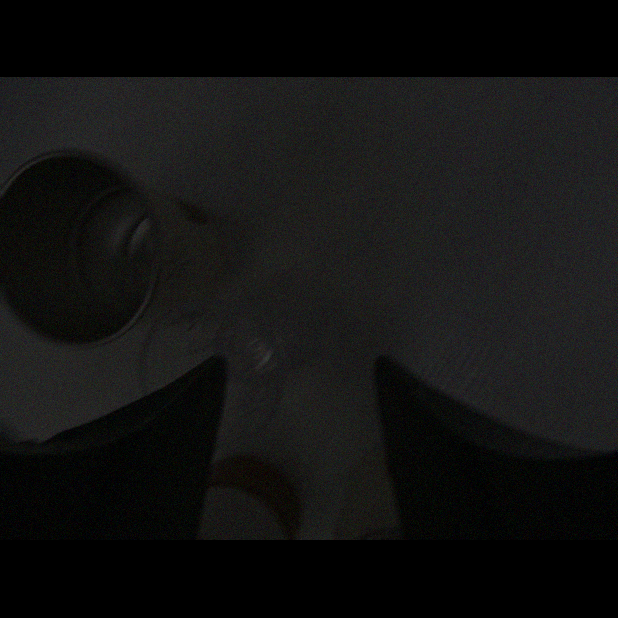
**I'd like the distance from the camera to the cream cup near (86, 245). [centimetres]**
19.7

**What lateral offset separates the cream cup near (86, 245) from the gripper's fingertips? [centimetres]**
left by 11.3

